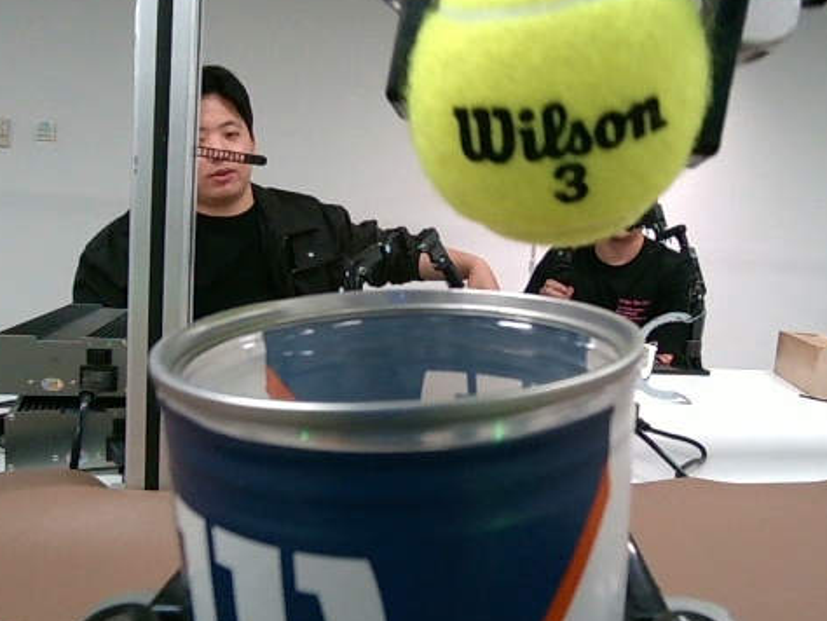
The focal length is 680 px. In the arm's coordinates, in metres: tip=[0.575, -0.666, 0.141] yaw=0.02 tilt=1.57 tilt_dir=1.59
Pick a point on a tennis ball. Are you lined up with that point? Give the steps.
Tennis ball: pixel (557, 82)
Going straight down, the gripper lands at: (425, 571)
Offset right in the image ≈ 0.020 m
Offset up in the image ≈ -0.012 m (measured in the arm's xy plane; from this camera angle, the point appears above the landing spot)
Image right, in the arm's axes = (cos(yaw), sin(yaw)) = (cos(0.02), sin(0.02)) = (1.000, 0.020)
Image up, in the arm's axes = (-sin(yaw), cos(yaw)) = (-0.020, 1.000)
Move = offset right × image right + offset up × image up = 0.020 × (1.000, 0.020) + (-0.012) × (-0.020, 1.000) = (0.020, -0.012) m
Target = tip + move = (0.575, -0.666) + (0.020, -0.012) = (0.595, -0.678) m
Length of the move = √(0.020² + (-0.012)²) = 0.023 m
Lined up (within 0.02 m)? 0.023 ≥ 0.02, so no
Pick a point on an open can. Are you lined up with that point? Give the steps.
Open can: pixel (403, 503)
Going straight down, the gripper lands at: (425, 571)
Offset right in the image ≈ -0.002 m
Offset up in the image ≈ -0.078 m (measured in the arm's xy plane; from this camera angle, the point appears above the landing spot)
Image right, in the arm's axes = (cos(yaw), sin(yaw)) = (cos(0.02), sin(0.02)) = (1.000, 0.020)
Image up, in the arm's axes = (-sin(yaw), cos(yaw)) = (-0.020, 1.000)
Move = offset right × image right + offset up × image up = -0.002 × (1.000, 0.020) + (-0.078) × (-0.020, 1.000) = (0.000, -0.078) m
Target = tip + move = (0.575, -0.666) + (0.000, -0.078) = (0.575, -0.744) m
Length of the move = √(0.000² + (-0.078)²) = 0.078 m
Lined up (within 0.02 m)? 0.078 ≥ 0.02, so no
